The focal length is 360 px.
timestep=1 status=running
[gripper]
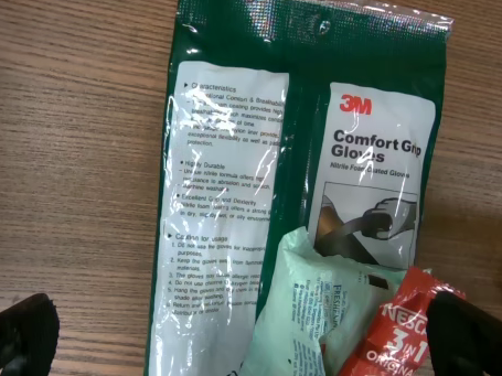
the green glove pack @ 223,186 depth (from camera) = 16 centimeters
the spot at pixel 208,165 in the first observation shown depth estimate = 16 centimeters
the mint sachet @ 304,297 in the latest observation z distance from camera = 14 centimeters
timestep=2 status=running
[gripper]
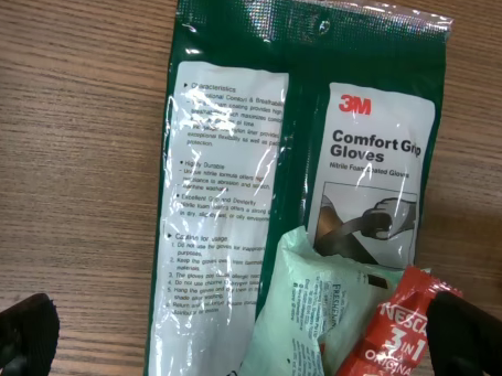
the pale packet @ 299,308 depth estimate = 14 centimeters
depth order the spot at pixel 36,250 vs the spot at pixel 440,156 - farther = The spot at pixel 440,156
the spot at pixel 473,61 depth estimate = 19 centimeters
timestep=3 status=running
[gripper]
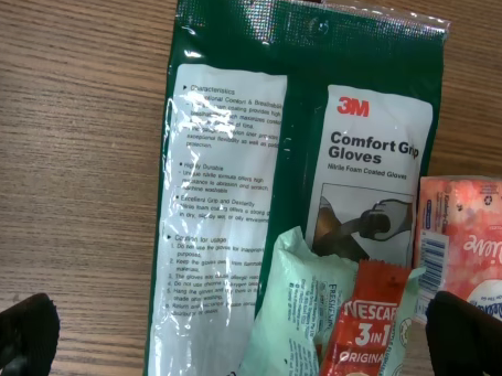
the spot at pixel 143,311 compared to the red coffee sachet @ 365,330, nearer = The red coffee sachet @ 365,330
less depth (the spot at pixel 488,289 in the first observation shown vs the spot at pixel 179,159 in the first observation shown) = The spot at pixel 179,159 in the first observation shown
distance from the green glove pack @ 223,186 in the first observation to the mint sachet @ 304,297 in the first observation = 6 centimeters
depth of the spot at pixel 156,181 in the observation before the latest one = 17 centimeters
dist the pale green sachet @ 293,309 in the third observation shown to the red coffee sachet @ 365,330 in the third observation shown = 3 centimeters
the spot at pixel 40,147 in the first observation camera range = 16 centimeters
